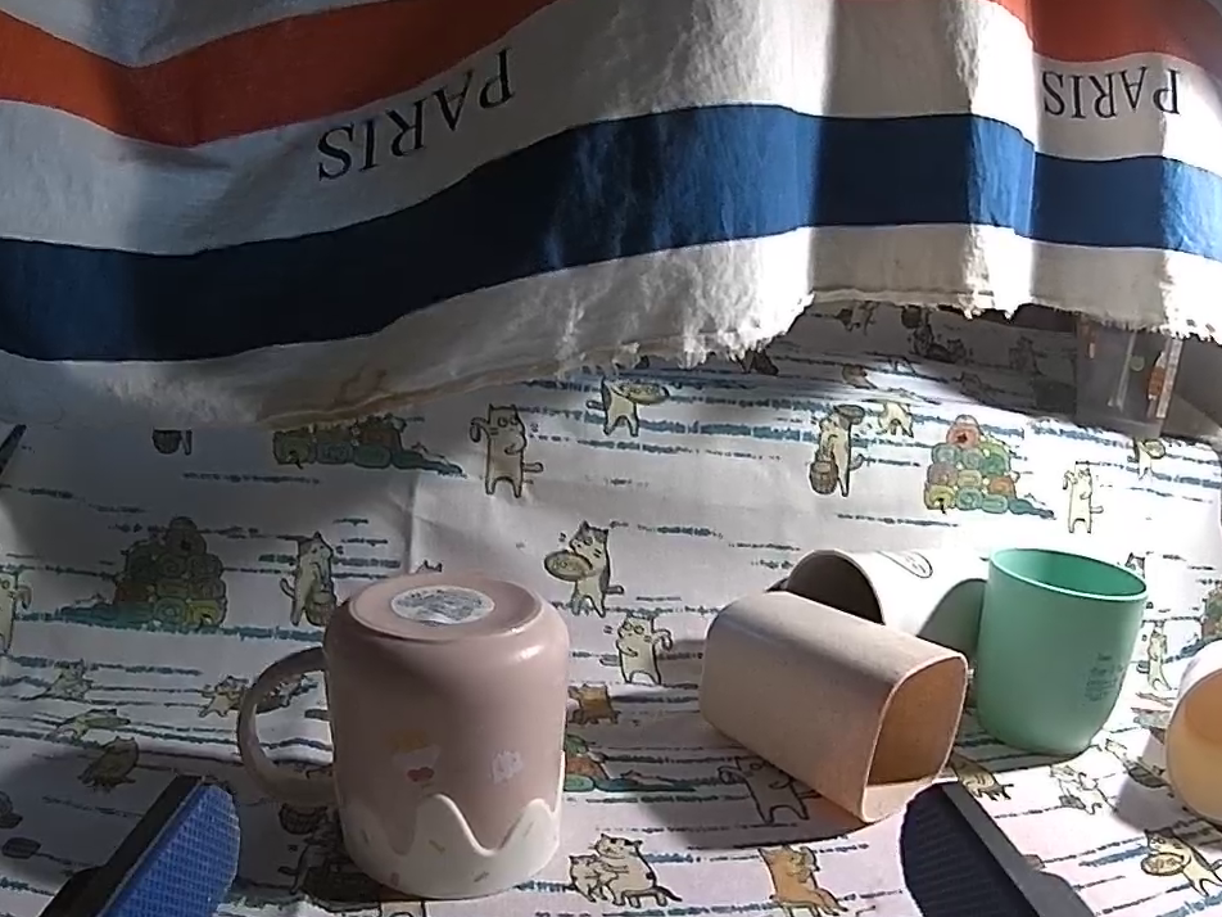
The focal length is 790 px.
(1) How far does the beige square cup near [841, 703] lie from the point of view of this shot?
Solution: Roughly 11.2 inches.
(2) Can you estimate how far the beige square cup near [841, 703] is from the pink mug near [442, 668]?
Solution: That's roughly 6.1 inches.
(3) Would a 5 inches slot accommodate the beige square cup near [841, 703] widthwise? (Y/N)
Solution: Y
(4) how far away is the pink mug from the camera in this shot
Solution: 8.8 inches, roughly.
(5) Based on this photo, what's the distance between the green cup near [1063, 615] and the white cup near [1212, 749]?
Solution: Around 4.0 inches, point to point.
